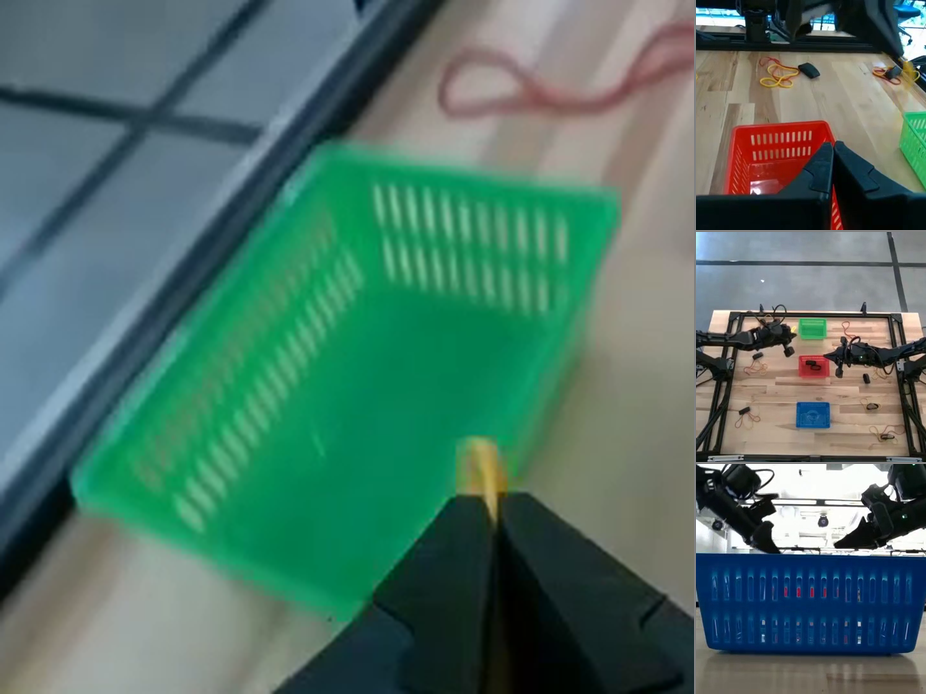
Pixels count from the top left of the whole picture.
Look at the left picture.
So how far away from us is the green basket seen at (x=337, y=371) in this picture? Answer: Somewhere near 31.0 cm.
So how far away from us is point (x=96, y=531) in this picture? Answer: Somewhere near 30.0 cm.
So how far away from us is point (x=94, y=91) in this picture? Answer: Somewhere near 227.8 cm.
